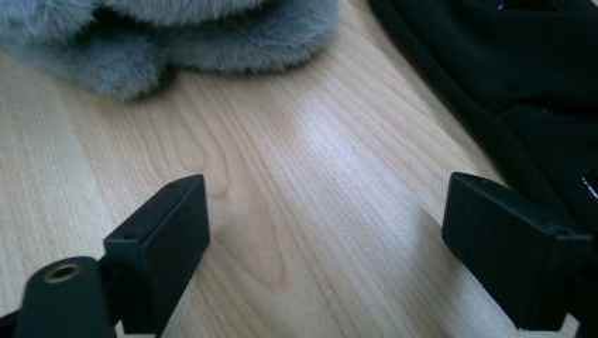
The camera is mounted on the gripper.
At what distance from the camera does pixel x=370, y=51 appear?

Its depth is about 6 inches.

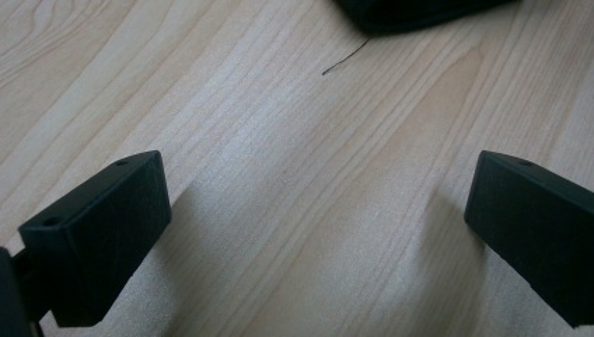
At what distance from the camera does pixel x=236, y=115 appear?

Its depth is about 4 inches.

